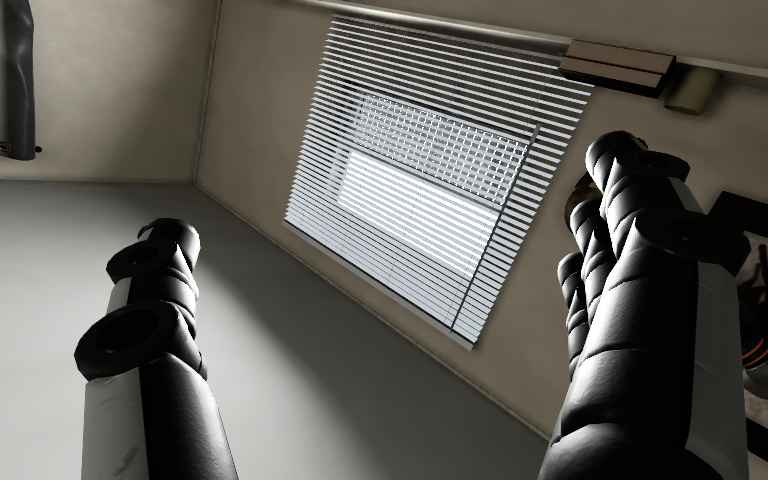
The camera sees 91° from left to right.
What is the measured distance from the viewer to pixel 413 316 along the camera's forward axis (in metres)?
1.568

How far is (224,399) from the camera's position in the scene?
3.403 ft

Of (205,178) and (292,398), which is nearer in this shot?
(292,398)

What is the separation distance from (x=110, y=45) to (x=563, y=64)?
81.82 inches

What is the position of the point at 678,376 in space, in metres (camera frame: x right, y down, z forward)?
(0.035, 0.016, 0.045)

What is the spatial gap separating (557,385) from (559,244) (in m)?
0.468

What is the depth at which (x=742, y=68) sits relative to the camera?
84.7 cm

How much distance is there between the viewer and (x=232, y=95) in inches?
85.46

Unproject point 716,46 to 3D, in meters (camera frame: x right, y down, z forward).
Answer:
(0.773, -0.450, 0.882)

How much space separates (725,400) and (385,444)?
1160 mm

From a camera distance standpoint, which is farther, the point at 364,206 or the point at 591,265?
the point at 364,206

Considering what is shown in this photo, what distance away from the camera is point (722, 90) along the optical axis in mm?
949

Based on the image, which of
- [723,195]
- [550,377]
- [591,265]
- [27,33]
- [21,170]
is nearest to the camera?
[591,265]

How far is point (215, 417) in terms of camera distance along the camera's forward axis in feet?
0.248

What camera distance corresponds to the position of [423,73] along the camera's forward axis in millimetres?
1437

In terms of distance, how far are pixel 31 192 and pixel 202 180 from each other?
848 millimetres

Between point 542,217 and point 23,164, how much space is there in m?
2.336

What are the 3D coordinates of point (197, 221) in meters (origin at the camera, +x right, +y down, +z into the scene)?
(-0.986, -0.098, 2.007)

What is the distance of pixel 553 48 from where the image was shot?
1.137 metres

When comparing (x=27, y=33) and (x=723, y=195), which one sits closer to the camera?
(x=723, y=195)

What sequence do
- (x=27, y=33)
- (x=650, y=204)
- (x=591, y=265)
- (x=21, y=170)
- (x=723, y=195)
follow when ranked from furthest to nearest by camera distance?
1. (x=21, y=170)
2. (x=27, y=33)
3. (x=723, y=195)
4. (x=591, y=265)
5. (x=650, y=204)

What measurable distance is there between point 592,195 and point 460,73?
609mm

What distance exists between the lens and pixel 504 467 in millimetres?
1115
